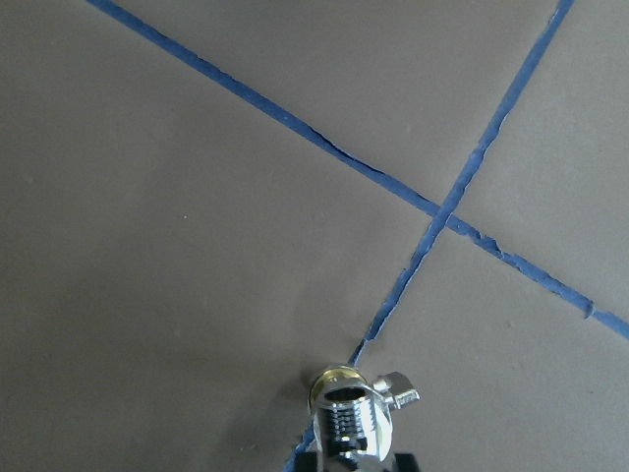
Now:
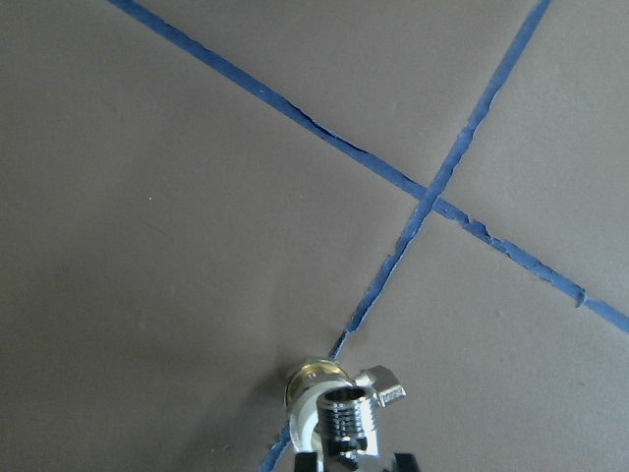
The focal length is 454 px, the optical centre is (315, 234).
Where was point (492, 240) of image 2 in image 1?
[503, 255]
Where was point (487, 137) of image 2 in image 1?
[497, 157]
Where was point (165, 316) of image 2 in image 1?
[199, 324]
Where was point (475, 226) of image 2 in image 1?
[486, 242]
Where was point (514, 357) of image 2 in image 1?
[524, 365]
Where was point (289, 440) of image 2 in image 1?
[312, 440]
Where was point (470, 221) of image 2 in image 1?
[481, 237]
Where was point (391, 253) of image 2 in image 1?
[407, 267]
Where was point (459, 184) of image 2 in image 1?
[471, 202]
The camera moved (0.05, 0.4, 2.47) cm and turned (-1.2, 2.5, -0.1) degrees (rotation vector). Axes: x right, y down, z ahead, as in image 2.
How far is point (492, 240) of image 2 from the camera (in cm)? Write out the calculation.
Match in image 1: (503, 255)
Lens distortion: small
With the camera's turn undone = (503, 255) rotated by (1.2, -2.5, 0.1) degrees = (480, 246)
Shift in x = 480 - 492 = -12 px
Pixels from centre = 480 - 315 = 165 px
Depth = (focal length × move right - pixels from centre × move ahead) / shift = (454 × 0.05 - 165 × 2.47) / (-12) = (22.7 - 407.55) / (-12) = -384.85 / (-12) = 32.1 cm
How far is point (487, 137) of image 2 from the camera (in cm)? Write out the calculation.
Match in image 1: (497, 157)
Lens distortion: small
With the camera's turn undone = (497, 157) rotated by (1.2, -2.5, 0.1) degrees = (475, 149)
Shift in x = 475 - 487 = -12 px
Pixels from centre = 475 - 315 = 160 px
Depth = (focal length × move right - pixels from centre × move ahead) / shift = (454 × 0.05 - 160 × 2.47) / (-12) = (22.7 - 395.2) / (-12) = -372.5 / (-12) = 31.0 cm
